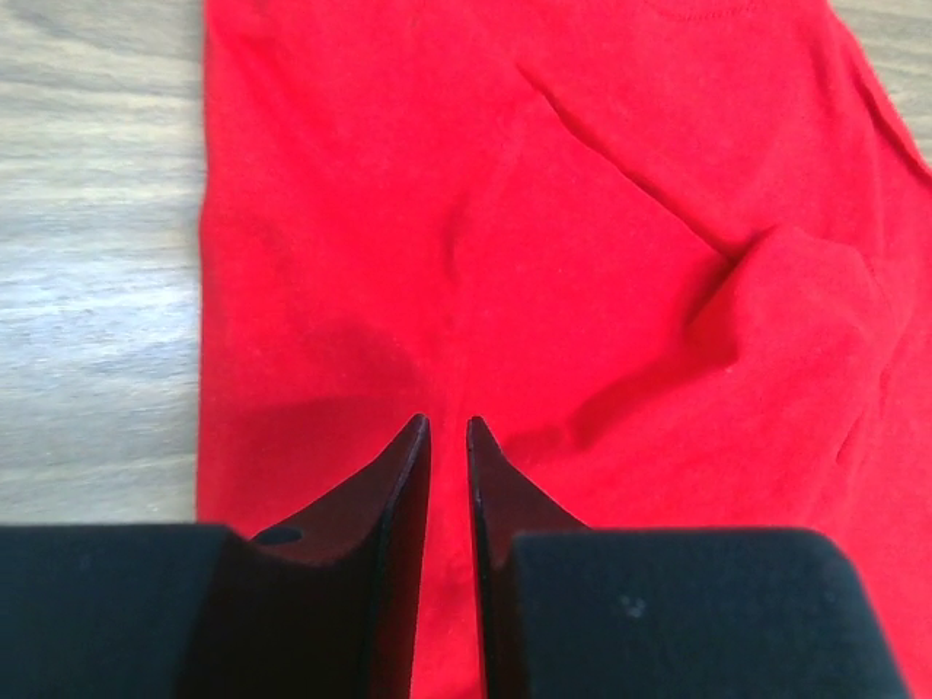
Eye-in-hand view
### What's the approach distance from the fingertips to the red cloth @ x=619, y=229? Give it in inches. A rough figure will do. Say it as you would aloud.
Three inches.

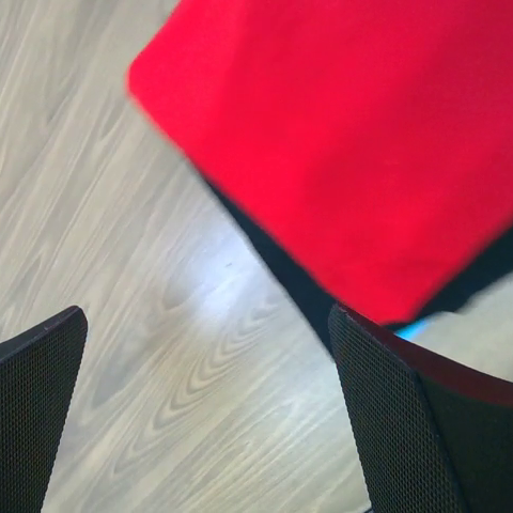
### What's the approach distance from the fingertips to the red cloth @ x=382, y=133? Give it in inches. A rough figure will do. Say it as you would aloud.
Six inches.

